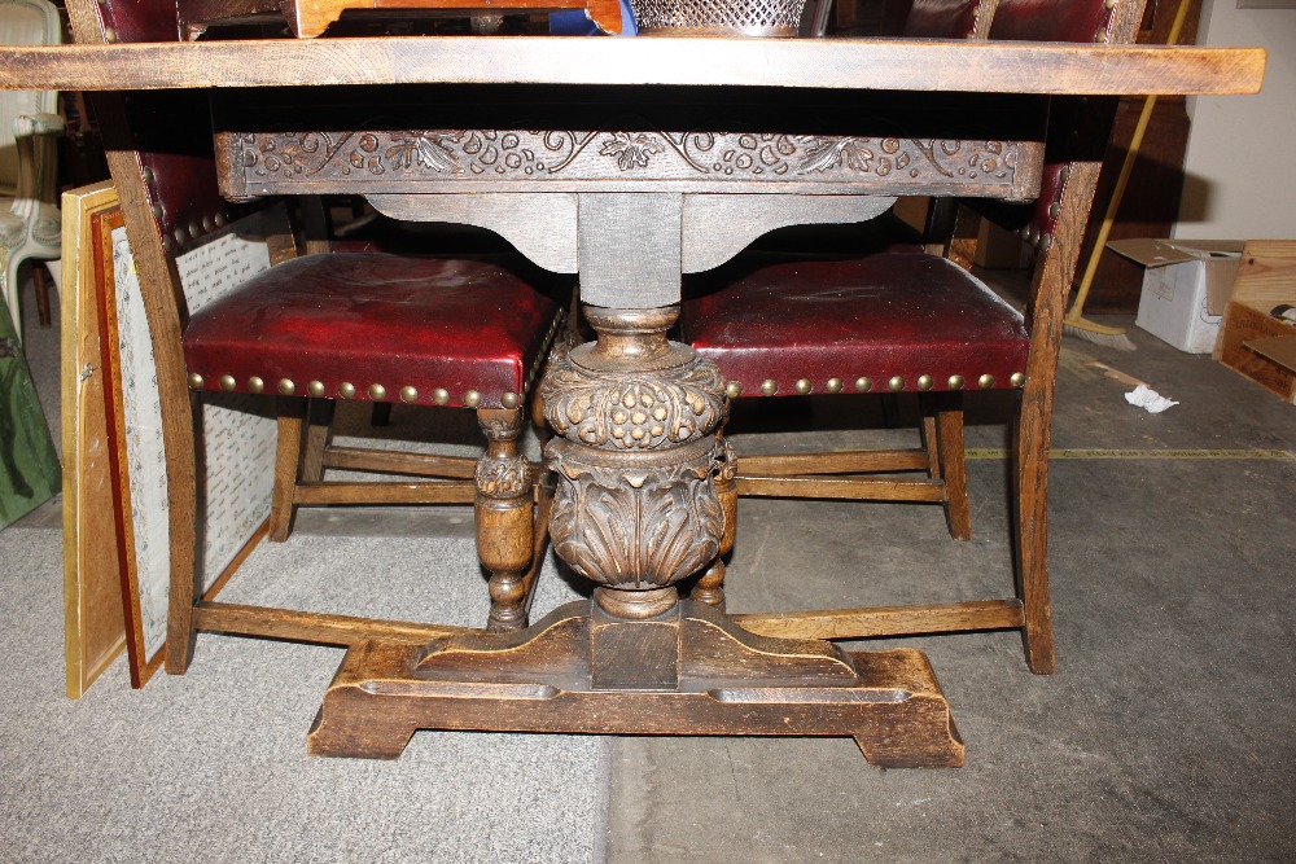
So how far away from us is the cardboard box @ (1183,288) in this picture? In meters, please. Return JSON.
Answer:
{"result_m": 3.11}
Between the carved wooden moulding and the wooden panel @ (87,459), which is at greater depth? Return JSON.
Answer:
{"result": "wooden panel"}
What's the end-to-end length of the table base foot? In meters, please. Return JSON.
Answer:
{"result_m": 0.65}
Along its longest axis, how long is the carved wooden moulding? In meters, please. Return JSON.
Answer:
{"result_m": 0.76}
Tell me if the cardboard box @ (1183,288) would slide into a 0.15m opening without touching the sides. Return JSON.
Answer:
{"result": false}
